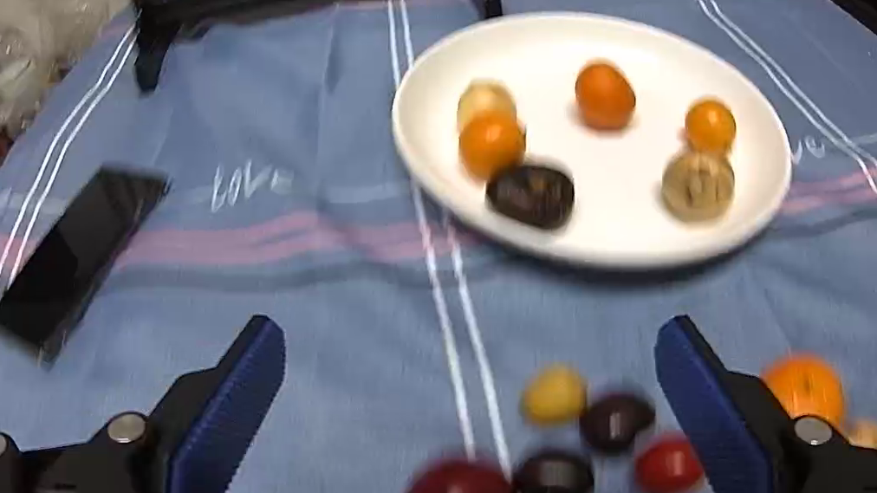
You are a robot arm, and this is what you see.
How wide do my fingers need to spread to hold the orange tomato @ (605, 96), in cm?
Something like 3.7cm.
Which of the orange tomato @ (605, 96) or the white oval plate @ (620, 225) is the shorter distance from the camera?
Should be the white oval plate.
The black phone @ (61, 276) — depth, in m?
About 0.255m from the camera.
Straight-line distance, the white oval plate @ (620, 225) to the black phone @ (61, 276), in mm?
I'd say 340mm.
